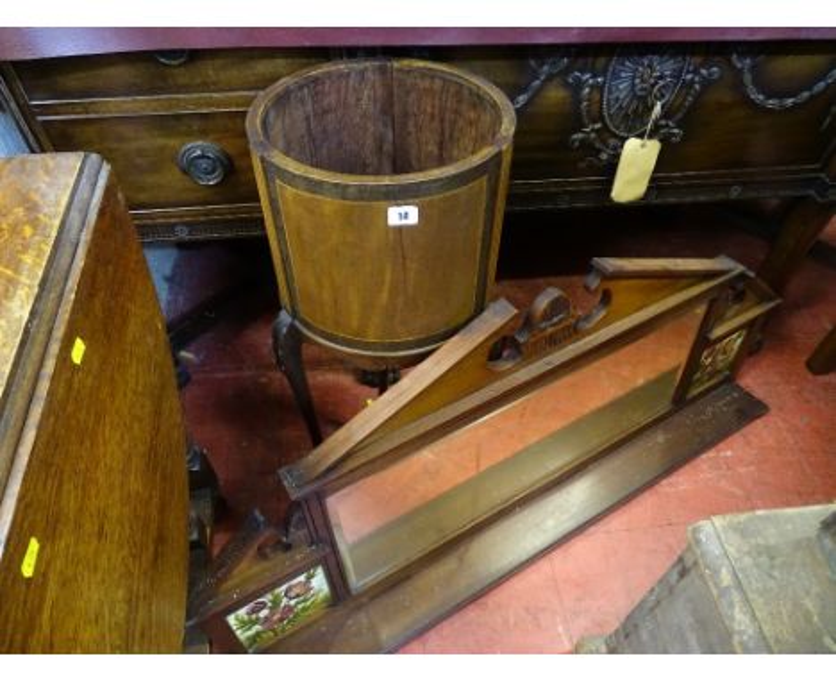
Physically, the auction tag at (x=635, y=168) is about 10cm in length.
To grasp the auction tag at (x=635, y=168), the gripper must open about 5cm.
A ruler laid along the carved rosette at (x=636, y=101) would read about 23cm.
